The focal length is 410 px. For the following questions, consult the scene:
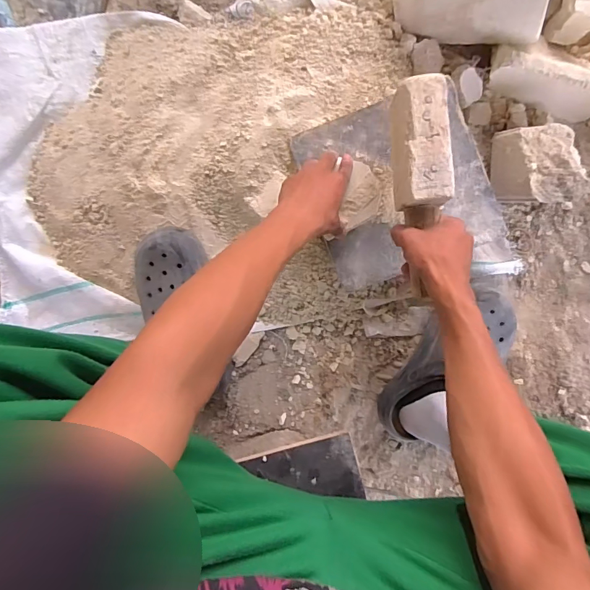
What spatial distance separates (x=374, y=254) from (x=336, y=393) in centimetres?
23.9

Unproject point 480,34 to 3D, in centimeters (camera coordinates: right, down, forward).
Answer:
(26.2, -36.8, 57.0)

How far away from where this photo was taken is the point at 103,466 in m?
0.261

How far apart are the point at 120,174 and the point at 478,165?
52.4cm

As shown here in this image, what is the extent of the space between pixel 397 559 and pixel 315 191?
377mm

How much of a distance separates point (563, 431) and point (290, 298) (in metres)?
0.381

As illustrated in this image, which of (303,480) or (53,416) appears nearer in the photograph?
(53,416)

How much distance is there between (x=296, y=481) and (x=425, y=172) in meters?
0.421

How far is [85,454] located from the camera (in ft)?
0.836

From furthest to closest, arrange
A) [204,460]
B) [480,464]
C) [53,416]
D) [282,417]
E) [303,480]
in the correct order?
[282,417]
[303,480]
[204,460]
[480,464]
[53,416]

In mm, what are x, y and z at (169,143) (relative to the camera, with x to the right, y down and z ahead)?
(-185, -223, 593)

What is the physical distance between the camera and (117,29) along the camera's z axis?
0.639 metres

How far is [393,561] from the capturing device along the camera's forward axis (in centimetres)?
36.0

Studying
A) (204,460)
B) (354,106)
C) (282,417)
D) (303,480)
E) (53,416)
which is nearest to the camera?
(53,416)

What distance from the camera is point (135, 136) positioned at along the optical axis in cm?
59.8

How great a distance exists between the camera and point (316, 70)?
22.91 inches

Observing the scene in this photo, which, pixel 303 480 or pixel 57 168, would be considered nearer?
pixel 303 480

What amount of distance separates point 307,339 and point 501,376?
13.55 inches

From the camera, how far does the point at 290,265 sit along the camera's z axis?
2.032 feet

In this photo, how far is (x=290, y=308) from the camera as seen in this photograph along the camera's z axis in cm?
65.0

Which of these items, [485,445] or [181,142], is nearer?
[485,445]

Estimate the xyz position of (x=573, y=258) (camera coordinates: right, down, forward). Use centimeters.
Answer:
(44.7, -5.8, 65.4)

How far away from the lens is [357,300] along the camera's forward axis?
65.0 centimetres
